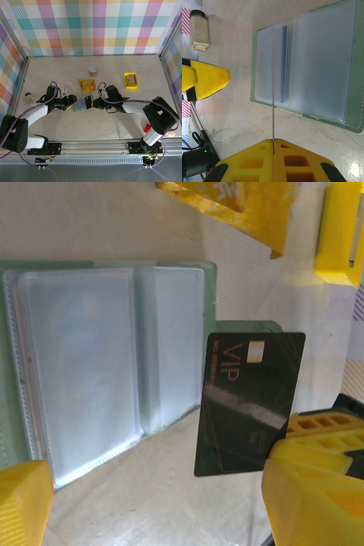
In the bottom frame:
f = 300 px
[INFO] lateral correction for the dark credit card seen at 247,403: right
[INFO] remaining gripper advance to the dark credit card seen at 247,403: 0.070 metres
